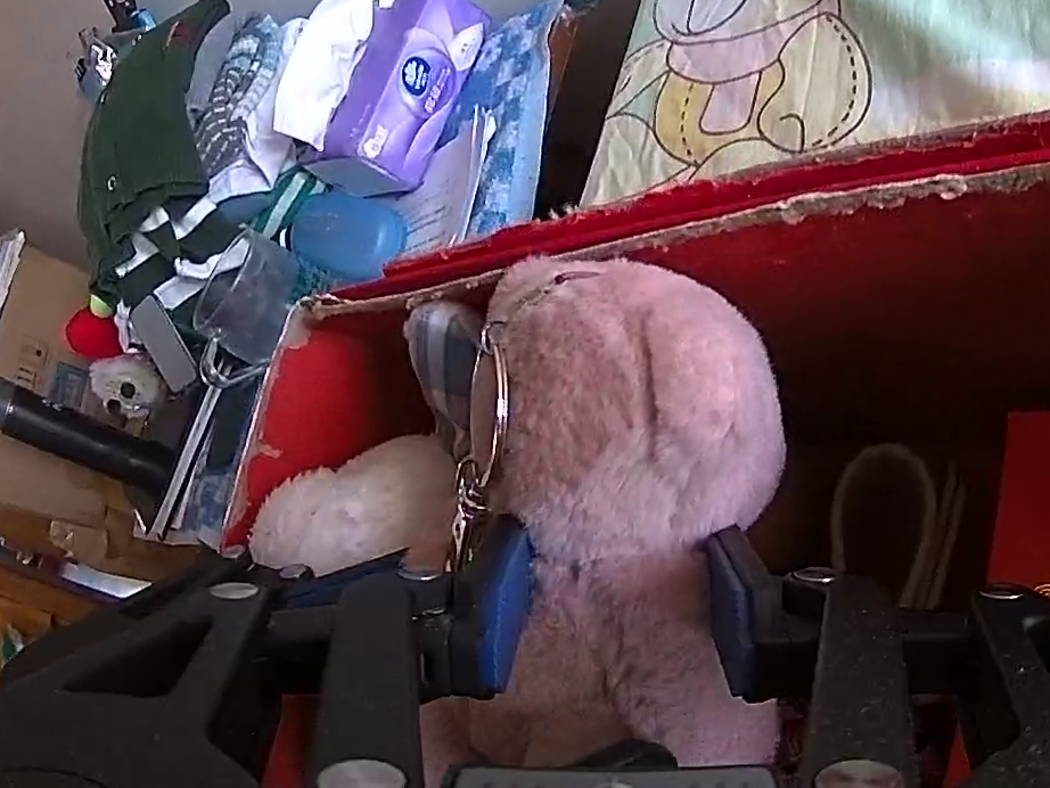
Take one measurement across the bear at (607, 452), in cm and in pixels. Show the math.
Real size ≈ 7.7 cm
Endpoints: (601, 748), (612, 260)
Size in the image = √((612 − 601)² + (748 − 260)²) = 488 px
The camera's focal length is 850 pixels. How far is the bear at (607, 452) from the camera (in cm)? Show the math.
Depth = focal length × real size / size in the image = 850 × 7.7 / 488 = 13.4 cm
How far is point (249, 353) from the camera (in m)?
0.570
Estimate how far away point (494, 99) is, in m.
0.555
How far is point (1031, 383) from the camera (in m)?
0.169
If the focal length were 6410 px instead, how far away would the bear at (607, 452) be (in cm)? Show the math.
Depth = focal length × real size / size in the image = 6410 × 7.7 / 488 = 101.1 cm
